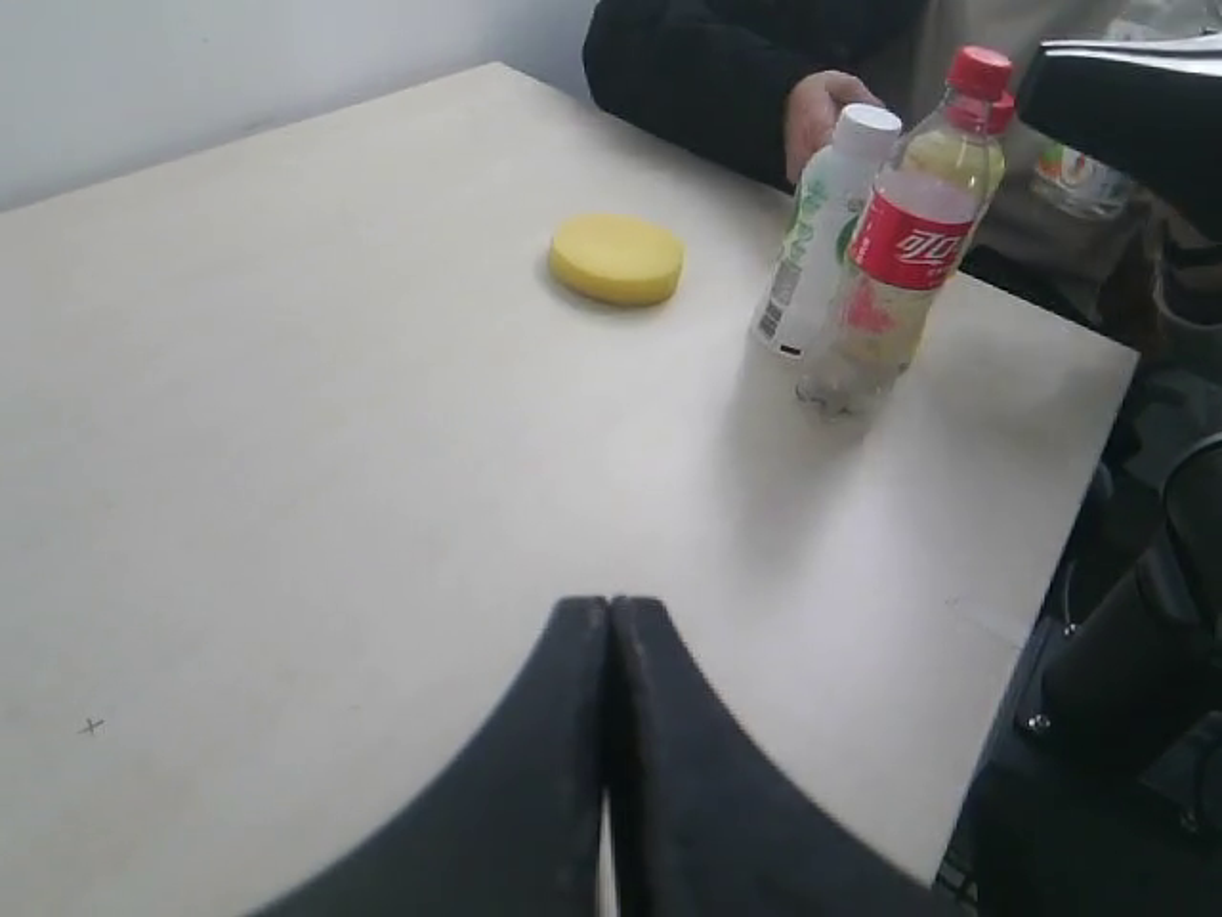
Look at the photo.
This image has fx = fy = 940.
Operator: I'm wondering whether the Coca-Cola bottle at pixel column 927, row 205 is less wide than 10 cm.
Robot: Yes
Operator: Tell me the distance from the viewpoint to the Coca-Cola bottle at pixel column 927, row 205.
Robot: Around 54.3 cm.
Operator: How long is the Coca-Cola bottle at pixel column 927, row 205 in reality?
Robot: Looks like 24.7 cm.
